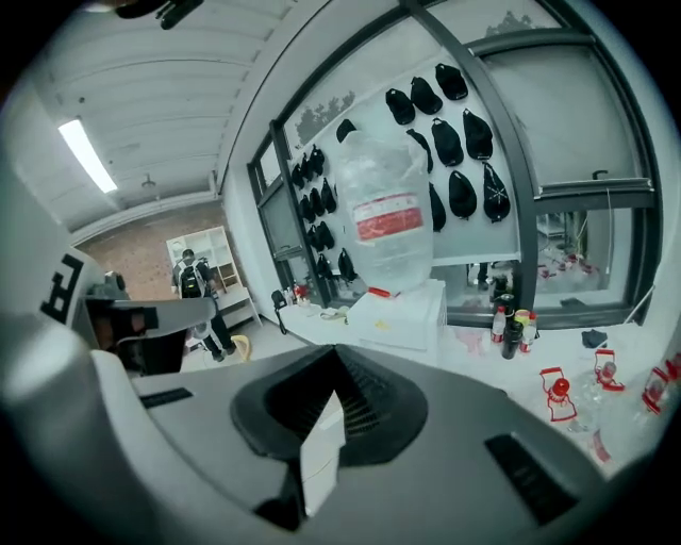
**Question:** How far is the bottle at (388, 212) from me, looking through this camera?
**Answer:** I'd say 40.3cm.

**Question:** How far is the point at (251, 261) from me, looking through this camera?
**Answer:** I'd say 229.2cm.

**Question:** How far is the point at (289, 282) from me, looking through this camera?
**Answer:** I'd say 240.9cm.

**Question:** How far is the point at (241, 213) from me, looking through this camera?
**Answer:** I'd say 202.7cm.

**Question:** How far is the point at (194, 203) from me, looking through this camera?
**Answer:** I'd say 224.0cm.

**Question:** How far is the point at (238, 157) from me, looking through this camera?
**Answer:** I'd say 180.4cm.

